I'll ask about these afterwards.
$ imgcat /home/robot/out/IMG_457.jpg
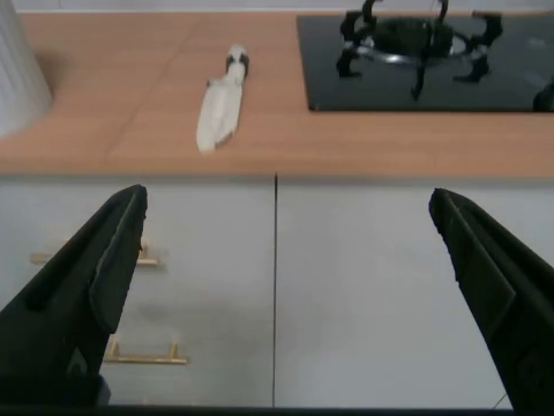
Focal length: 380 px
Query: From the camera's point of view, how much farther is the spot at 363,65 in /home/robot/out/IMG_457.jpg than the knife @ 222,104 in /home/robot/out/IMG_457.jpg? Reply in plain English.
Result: About 9.5 cm.
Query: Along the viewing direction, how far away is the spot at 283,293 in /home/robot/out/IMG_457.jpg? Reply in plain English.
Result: Somewhere near 52.5 cm.
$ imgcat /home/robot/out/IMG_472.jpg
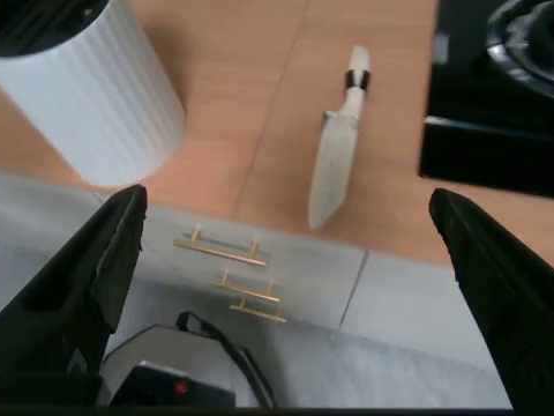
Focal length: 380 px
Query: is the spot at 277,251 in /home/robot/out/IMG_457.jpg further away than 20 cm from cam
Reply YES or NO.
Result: YES
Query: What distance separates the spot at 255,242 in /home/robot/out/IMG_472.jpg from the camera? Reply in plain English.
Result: It's about 51.6 cm away.
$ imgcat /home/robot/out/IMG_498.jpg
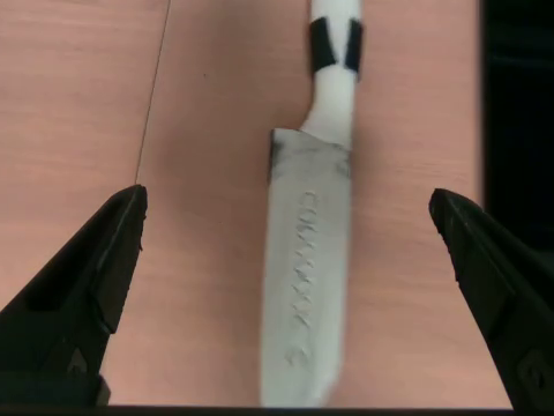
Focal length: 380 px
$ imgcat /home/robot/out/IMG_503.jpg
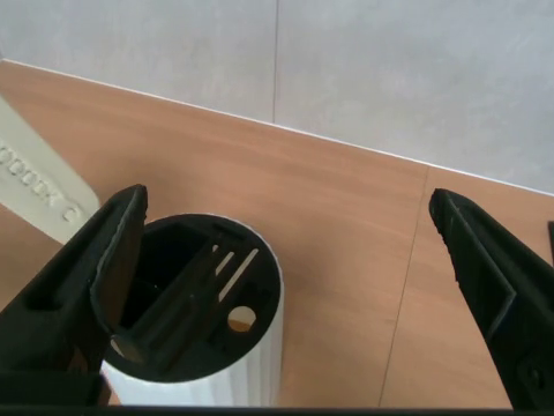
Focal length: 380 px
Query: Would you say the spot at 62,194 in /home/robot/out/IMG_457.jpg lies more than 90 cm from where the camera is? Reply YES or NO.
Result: NO
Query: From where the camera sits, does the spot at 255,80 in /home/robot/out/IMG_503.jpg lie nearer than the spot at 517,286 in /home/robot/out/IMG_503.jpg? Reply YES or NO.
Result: NO
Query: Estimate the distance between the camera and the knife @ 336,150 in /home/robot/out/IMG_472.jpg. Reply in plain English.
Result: Approximately 41.3 cm.
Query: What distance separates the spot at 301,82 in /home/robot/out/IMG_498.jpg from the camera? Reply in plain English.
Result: 21.7 cm or so.
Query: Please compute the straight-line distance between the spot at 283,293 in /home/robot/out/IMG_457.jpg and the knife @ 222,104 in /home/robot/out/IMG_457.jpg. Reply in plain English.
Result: approx 27.3 cm
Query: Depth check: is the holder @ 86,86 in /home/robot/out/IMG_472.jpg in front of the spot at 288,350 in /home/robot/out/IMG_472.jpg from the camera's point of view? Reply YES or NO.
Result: YES
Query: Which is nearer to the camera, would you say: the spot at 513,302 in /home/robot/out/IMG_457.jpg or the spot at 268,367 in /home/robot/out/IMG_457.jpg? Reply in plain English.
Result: It's the spot at 513,302 in /home/robot/out/IMG_457.jpg.
